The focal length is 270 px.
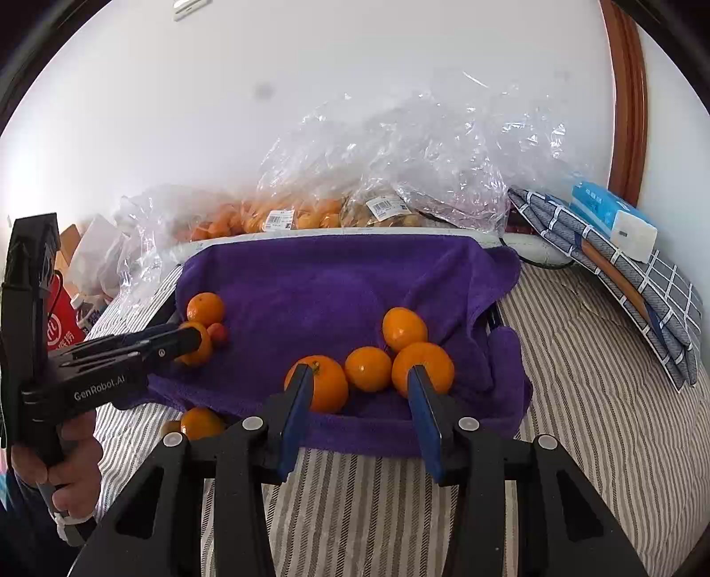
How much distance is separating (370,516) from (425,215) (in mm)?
331

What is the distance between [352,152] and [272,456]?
0.401 meters

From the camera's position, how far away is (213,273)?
1.000ft

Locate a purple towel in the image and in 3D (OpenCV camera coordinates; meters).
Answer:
(333, 275), at (-0.029, -0.028, 0.288)

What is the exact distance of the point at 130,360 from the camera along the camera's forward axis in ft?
0.331

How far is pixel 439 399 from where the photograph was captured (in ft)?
0.297

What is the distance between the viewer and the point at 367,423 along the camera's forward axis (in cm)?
13.7

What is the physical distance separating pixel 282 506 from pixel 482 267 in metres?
0.247

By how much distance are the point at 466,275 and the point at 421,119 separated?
227mm

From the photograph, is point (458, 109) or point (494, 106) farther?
point (458, 109)

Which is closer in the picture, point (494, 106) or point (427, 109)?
point (494, 106)

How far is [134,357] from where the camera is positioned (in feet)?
0.341

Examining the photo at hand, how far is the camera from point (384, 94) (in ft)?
1.082

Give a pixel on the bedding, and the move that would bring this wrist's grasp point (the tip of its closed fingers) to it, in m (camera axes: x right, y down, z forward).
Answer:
(577, 400), offset (0.167, 0.040, 0.023)

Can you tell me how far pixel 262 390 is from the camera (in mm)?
194

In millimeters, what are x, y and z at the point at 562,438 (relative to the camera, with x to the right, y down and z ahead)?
(141, 96, 134)

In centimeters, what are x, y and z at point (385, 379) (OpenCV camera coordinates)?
(1.6, 5.0, 17.2)

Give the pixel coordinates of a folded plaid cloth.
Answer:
(621, 284)

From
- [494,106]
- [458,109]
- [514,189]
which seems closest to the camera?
[494,106]

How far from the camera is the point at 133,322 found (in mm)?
287

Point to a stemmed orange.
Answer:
[317, 384]
